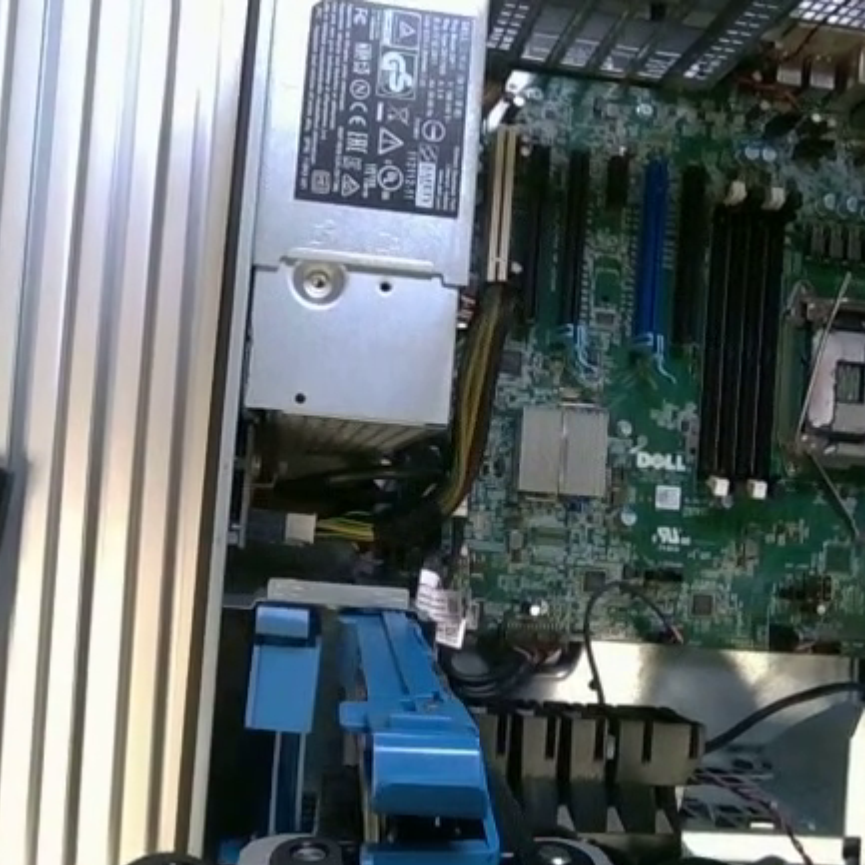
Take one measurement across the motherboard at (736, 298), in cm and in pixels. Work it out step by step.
Physical size: about 28.7 cm
Edge pixels: (717, 645), (749, 86)
Apparent size = sqrt((749 - 717)^2 + (645 - 86)^2) = 560 px
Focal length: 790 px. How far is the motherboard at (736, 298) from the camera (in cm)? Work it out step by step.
Depth = focal length * physical size / apparent size = 790 * 28.7 / 560 = 40.5 cm
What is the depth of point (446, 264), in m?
0.24
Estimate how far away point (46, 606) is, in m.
0.39
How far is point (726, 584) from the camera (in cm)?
39.5
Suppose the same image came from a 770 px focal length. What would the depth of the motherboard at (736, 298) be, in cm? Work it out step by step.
Depth = focal length * physical size / apparent size = 770 * 28.7 / 560 = 39.5 cm
